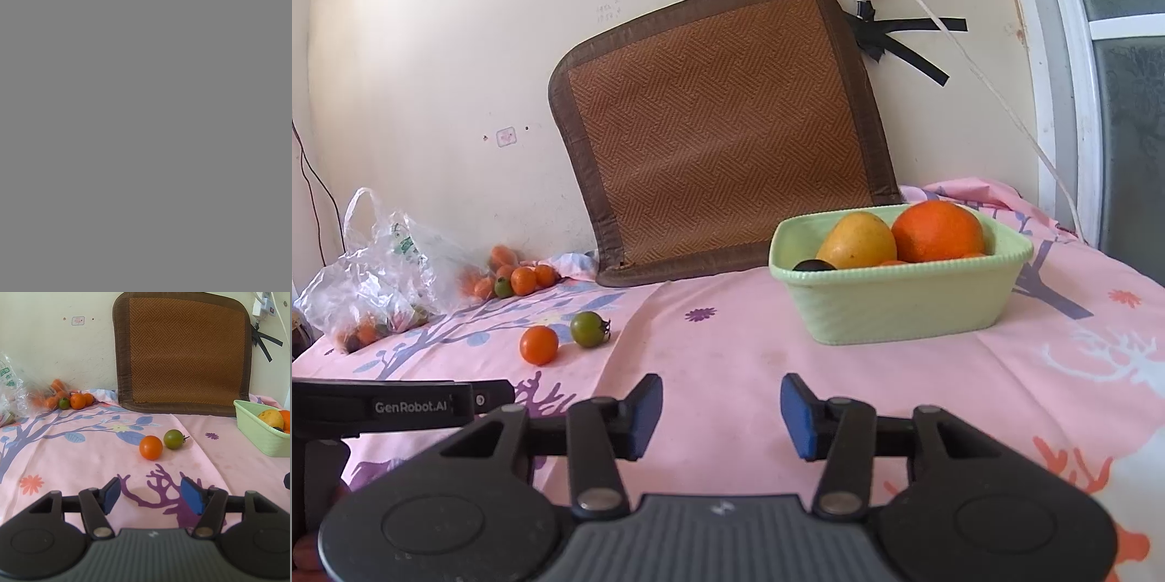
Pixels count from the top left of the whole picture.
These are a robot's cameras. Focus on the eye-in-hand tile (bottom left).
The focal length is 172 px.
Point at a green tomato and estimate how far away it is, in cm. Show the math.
Position in the image: (174, 439)
Edges: (167, 447), (180, 431)
Apparent span = √((180 - 167)² + (447 - 431)²) = 21 px
True span ≈ 2.9 cm
Distance from the camera = focal length · true span / apparent span = 172 · 2.9 / 21 = 23.8 cm
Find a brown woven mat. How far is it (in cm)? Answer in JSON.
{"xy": [184, 353], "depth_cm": 39.4}
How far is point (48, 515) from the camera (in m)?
0.062
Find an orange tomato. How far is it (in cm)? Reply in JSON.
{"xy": [151, 448], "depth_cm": 21.2}
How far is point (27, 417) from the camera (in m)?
0.288
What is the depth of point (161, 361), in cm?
40.0
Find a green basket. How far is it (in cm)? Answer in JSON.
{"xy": [271, 441], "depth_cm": 23.4}
